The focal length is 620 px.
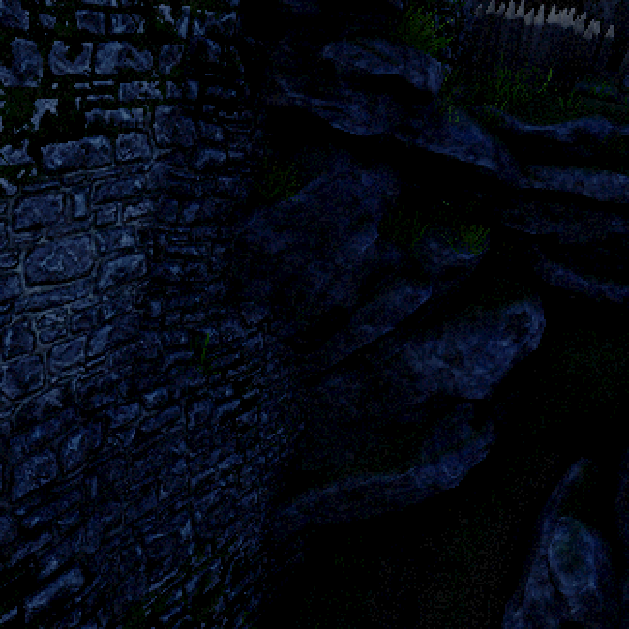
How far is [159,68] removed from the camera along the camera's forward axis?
752cm

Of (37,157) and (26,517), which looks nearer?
(37,157)

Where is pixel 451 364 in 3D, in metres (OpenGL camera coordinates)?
(2.67, -0.91, -11.99)

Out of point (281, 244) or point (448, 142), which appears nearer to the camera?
point (281, 244)

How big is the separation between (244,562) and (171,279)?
20.2 feet

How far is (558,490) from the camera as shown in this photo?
12494 millimetres

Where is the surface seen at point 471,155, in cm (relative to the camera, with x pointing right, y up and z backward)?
(300, 306, -1144)

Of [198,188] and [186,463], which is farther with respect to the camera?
[186,463]

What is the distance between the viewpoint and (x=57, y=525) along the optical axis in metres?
8.29

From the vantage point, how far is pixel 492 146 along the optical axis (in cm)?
1181

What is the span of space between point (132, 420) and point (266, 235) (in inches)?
134

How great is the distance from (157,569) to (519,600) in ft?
20.5

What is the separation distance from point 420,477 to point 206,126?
7718 mm

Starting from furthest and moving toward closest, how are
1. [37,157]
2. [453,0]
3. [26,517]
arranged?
[453,0]
[26,517]
[37,157]

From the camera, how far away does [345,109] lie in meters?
9.19

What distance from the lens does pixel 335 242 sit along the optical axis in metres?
10.7

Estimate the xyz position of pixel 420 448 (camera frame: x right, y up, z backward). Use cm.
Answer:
(208, -251, -1222)

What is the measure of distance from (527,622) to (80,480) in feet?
25.0

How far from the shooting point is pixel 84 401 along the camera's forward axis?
854 centimetres

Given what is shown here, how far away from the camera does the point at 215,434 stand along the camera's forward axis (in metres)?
10.6

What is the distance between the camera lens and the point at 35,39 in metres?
6.12

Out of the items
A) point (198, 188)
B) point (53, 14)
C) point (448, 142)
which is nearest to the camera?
point (53, 14)

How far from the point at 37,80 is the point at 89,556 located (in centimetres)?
630
